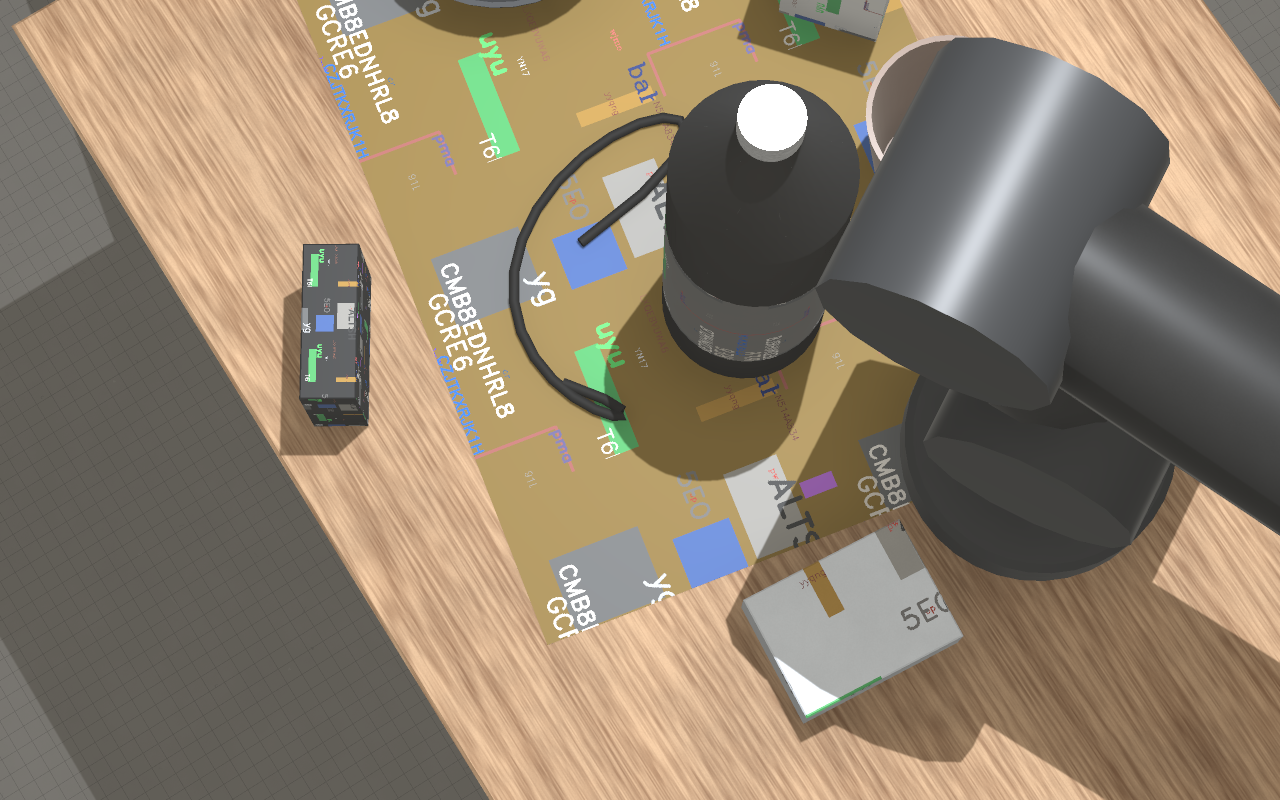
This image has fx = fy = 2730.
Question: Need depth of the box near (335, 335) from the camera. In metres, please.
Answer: ~1.40 m

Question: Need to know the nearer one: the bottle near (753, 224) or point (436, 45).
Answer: the bottle near (753, 224)

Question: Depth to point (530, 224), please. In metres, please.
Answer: ~1.47 m

